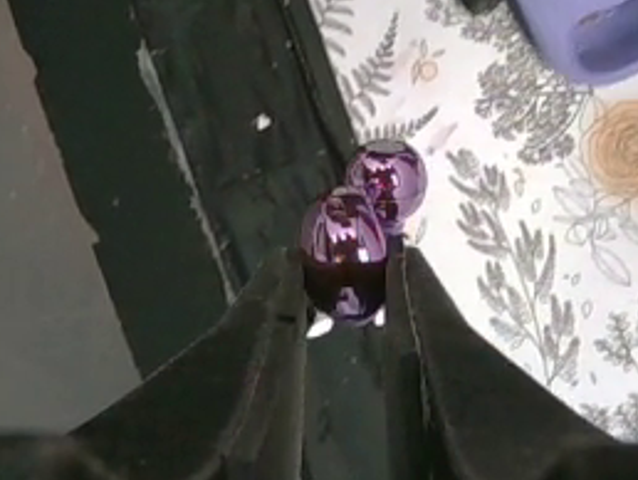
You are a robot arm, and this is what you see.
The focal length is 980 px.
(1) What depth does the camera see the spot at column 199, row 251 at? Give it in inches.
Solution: 17.3 inches.
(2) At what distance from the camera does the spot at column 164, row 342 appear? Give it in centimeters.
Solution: 45.0 centimeters.
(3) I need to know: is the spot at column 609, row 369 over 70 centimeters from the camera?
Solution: No.
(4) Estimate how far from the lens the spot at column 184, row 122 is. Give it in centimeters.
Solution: 43.1 centimeters.
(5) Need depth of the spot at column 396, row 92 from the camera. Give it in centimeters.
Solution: 40.7 centimeters.
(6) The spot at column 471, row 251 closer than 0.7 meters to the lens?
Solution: Yes.
